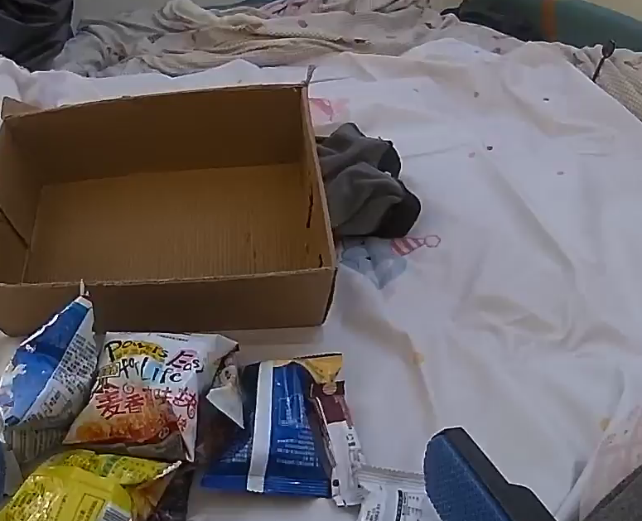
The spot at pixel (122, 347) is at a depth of 11.5 inches.
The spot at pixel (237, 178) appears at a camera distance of 19.3 inches.
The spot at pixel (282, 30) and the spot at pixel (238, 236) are 30.4 inches apart.
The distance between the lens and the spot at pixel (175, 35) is 51.4 inches.
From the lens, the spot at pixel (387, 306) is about 16.8 inches away.
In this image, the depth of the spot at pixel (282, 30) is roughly 41.5 inches.
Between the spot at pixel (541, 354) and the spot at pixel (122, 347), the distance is 12.3 inches.
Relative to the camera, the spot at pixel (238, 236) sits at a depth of 18.0 inches.
